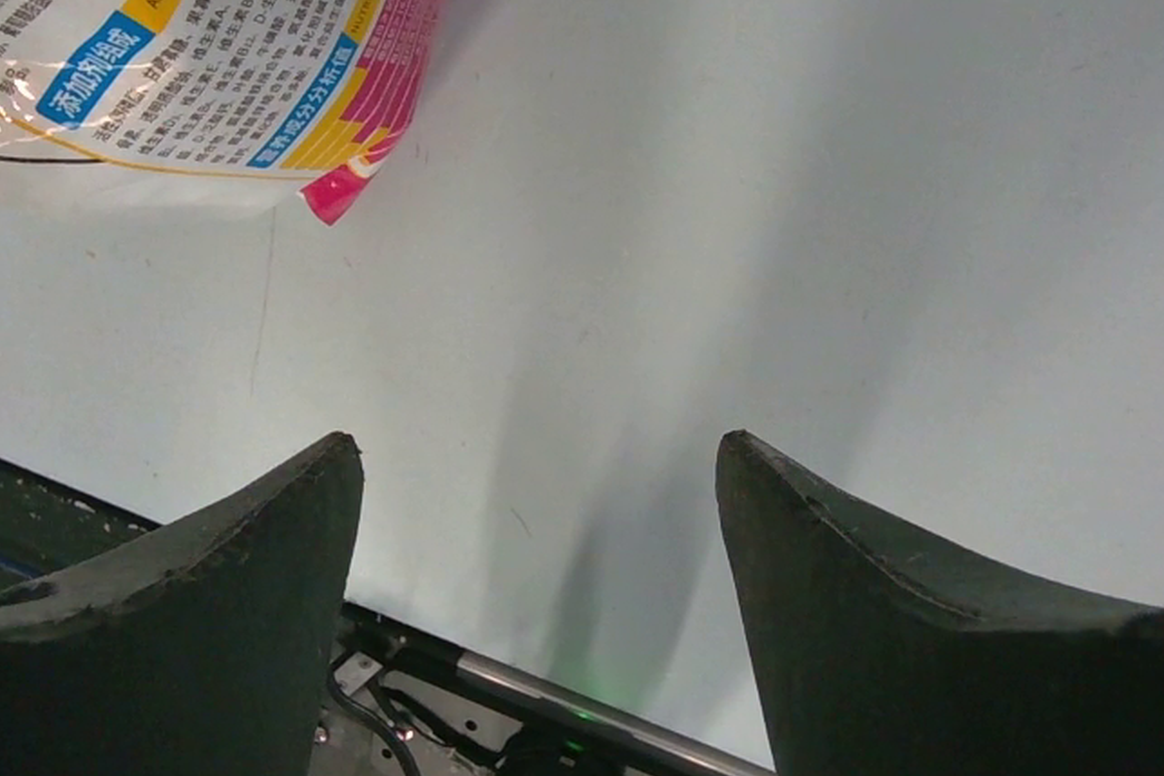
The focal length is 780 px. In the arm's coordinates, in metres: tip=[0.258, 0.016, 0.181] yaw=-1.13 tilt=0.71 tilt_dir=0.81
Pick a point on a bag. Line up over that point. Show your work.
Bag: pixel (102, 62)
Going straight down, the gripper lands at: (671, 297)
Offset right in the picture ≈ -0.106 m
Offset up in the picture ≈ 0.076 m
Picture right, in the arm's axes = (cos(yaw), sin(yaw)) = (cos(-1.13), sin(-1.13)) = (0.427, -0.904)
Picture up, in the arm's axes = (-sin(yaw), cos(yaw)) = (0.904, 0.427)
Move = offset right × picture right + offset up × picture up = -0.106 × (0.427, -0.904) + 0.076 × (0.904, 0.427) = (0.023, 0.128) m
New position = tip + move = (0.258, 0.016) + (0.023, 0.128) = (0.281, 0.144) m
Length of the move = √(0.023² + 0.128²) = 0.130 m
Lined up before moving (within 0.02 m)? 0.130 ≥ 0.02, so no
